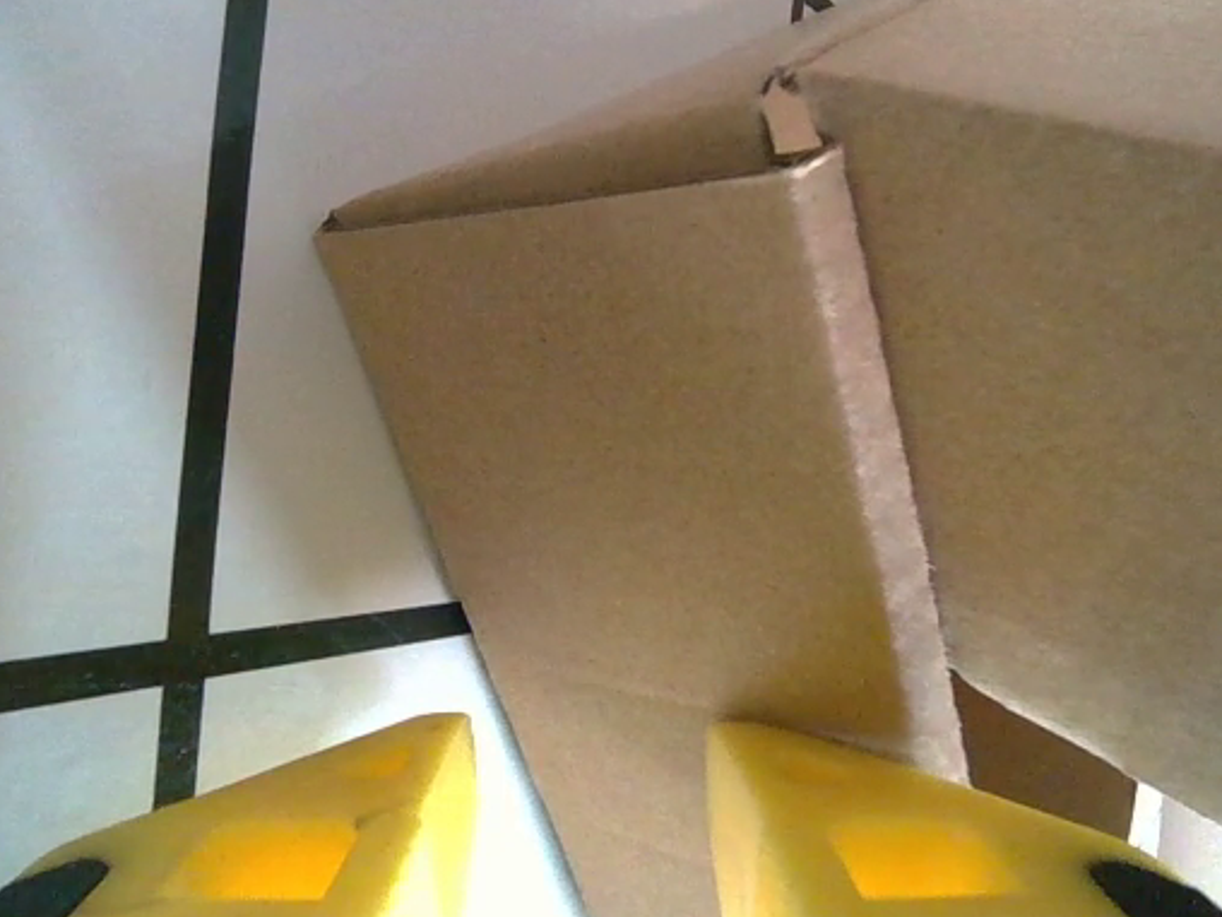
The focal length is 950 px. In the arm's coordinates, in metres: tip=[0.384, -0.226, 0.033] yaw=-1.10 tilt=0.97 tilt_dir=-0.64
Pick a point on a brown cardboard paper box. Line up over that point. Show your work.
Brown cardboard paper box: at (564, 367)
Spot straight below the gripper: (432, 707)
Gap right in the picture ≈ -0.013 m (measured parallel to the ground, though from here the point appears right of the landing spot)
Gap up in the picture ≈ 0.039 m
Picture right, in the arm's axes = (cos(yaw), sin(yaw)) = (cos(-1.10), sin(-1.10)) = (0.454, -0.891)
Picture up, in the arm's axes = (-sin(yaw), cos(yaw)) = (0.891, 0.454)
Move = gap right × picture right + gap up × picture up = -0.013 × (0.454, -0.891) + 0.039 × (0.891, 0.454) = (0.029, 0.029) m
New position = tip + move = (0.384, -0.226) + (0.029, 0.029) = (0.413, -0.197) m
Distance to move = √(0.029² + 0.029²) = 0.041 m
Lined up to begin with (within 0.02 m)? 0.041 ≥ 0.02, so no
